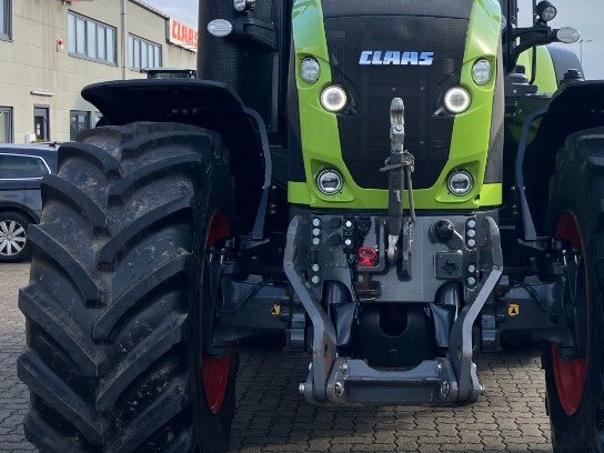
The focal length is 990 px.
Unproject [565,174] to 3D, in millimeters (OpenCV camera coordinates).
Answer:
(1125, -218, 4161)

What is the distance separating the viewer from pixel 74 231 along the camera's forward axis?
381 centimetres

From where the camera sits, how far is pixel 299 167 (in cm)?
420

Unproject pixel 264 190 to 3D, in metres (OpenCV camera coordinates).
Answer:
(-0.17, -0.17, 4.58)

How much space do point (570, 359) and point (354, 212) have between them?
44.6 inches

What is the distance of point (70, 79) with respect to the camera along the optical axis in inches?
1278

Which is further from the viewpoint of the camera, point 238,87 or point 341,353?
point 238,87

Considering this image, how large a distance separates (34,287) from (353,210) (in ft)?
4.11

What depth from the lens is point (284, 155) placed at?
5064 mm

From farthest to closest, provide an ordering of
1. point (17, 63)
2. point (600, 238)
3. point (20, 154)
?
1. point (17, 63)
2. point (20, 154)
3. point (600, 238)

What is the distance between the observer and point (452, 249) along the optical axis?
13.1ft

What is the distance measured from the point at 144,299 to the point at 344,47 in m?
1.25

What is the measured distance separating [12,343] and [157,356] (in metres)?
4.42

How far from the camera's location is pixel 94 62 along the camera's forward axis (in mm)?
35424

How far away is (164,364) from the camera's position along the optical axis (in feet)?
12.4

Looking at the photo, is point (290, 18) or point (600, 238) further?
point (290, 18)

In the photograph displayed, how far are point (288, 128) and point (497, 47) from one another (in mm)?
999

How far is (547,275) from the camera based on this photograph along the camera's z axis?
439 centimetres

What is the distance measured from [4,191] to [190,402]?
10465mm

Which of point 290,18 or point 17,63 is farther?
point 17,63

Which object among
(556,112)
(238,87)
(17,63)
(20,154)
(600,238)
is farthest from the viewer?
(17,63)

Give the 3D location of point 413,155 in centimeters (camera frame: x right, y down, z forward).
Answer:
(44, -28, 393)

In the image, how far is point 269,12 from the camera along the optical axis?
5.09 metres
